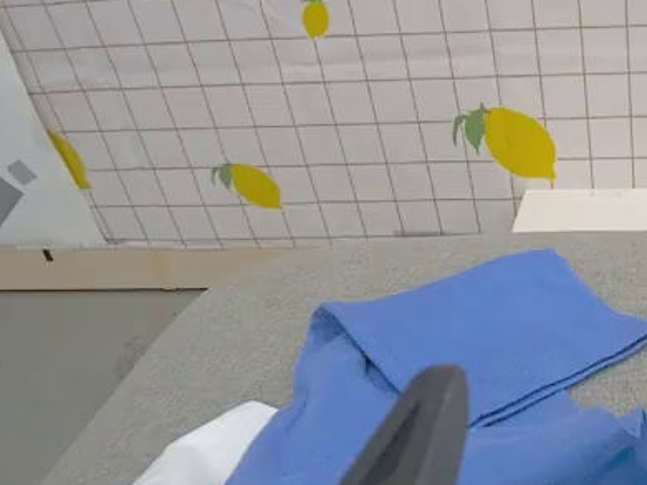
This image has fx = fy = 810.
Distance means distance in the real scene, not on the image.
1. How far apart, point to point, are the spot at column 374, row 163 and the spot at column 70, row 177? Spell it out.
Four hundred ten millimetres.
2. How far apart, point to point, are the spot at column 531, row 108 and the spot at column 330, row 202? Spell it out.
Two hundred ninety-eight millimetres.
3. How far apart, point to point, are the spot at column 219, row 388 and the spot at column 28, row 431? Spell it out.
Seven hundred sixty-five millimetres.
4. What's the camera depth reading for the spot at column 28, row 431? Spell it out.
One thousand one hundred five millimetres.
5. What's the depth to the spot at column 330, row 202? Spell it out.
One thousand one hundred four millimetres.
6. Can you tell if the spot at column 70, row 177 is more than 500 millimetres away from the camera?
Yes.
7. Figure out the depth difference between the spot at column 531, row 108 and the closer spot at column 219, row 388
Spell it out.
Five hundred twenty-one millimetres.
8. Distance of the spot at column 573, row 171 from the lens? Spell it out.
Nine hundred sixty millimetres.
